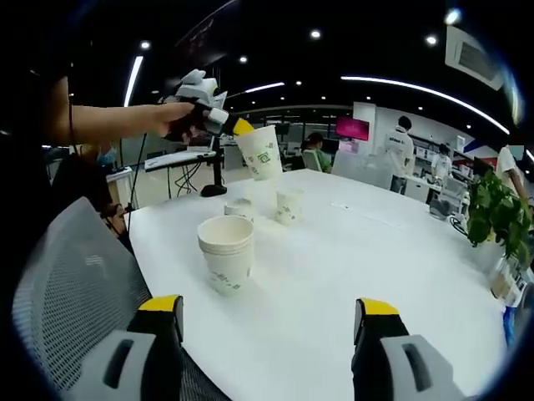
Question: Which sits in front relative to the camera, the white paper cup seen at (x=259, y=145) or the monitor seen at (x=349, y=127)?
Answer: Looking at the white paper cup seen at (x=259, y=145) and the monitor seen at (x=349, y=127), the camera sits closer to the white paper cup.

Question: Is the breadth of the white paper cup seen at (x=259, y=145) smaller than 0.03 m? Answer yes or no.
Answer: No.

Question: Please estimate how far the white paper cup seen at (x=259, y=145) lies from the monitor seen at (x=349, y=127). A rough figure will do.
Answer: Measured in 3D, the distance from the white paper cup seen at (x=259, y=145) to the monitor seen at (x=349, y=127) is 3.0 m.

